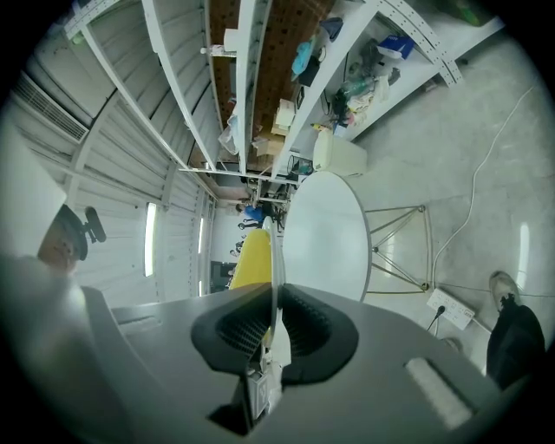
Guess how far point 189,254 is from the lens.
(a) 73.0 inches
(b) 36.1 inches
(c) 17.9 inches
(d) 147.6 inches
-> d
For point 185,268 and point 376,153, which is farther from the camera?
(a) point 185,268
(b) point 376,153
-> a
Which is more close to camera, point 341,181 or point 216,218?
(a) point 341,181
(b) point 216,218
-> a
